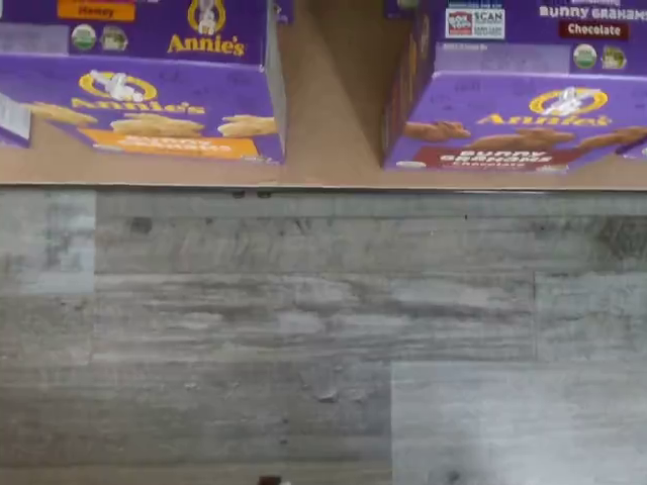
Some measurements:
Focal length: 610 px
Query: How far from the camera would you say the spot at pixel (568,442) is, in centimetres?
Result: 51.6 centimetres
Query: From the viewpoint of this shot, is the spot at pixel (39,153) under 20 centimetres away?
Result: no
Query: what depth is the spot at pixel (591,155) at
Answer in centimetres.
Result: 38.9 centimetres
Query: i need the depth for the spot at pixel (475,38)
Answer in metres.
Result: 0.256 metres
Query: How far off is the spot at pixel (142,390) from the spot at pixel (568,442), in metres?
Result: 0.359 metres
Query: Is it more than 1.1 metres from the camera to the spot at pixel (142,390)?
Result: no
